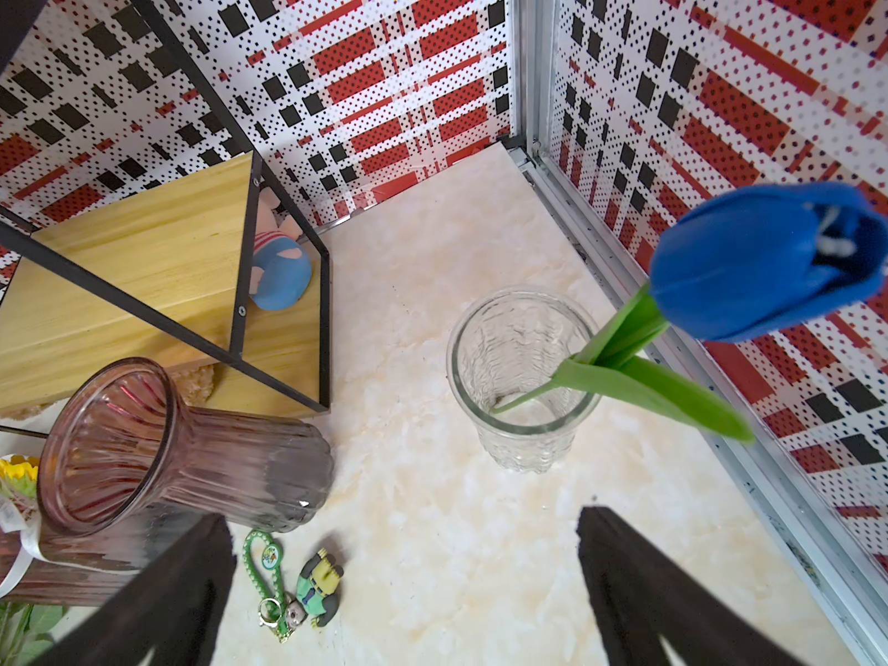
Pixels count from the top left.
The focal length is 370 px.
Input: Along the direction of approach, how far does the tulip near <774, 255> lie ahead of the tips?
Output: 1.0 centimetres.
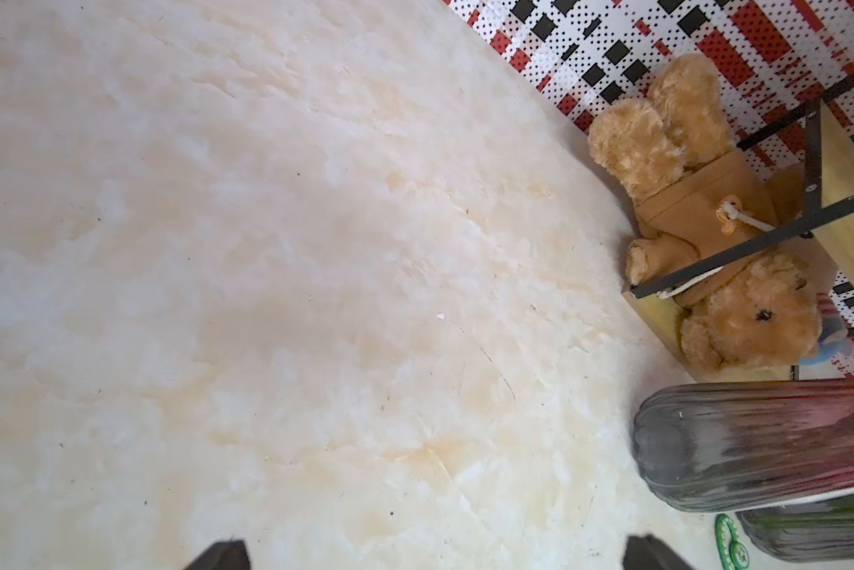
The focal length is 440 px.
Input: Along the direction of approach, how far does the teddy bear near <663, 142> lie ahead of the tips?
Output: 38.4 centimetres.
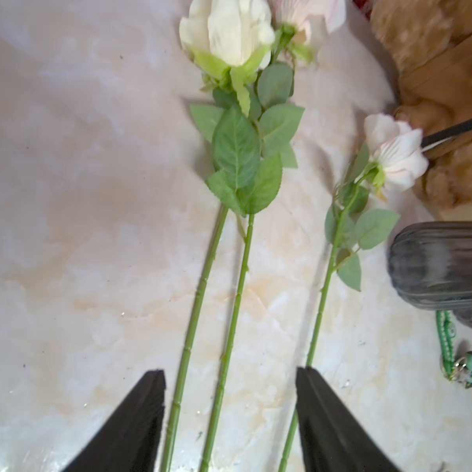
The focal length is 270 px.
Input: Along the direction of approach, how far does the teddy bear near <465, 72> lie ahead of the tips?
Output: 30.2 centimetres.
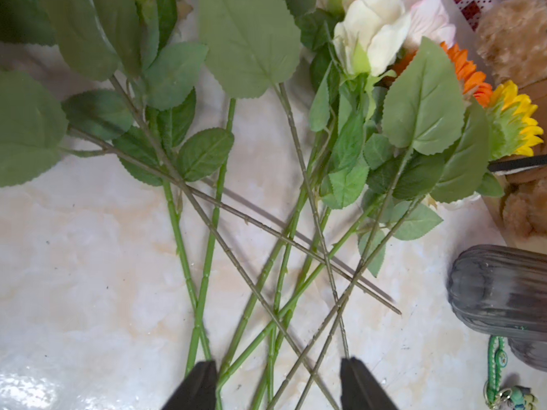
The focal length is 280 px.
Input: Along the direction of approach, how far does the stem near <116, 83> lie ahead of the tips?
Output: 12.7 centimetres.
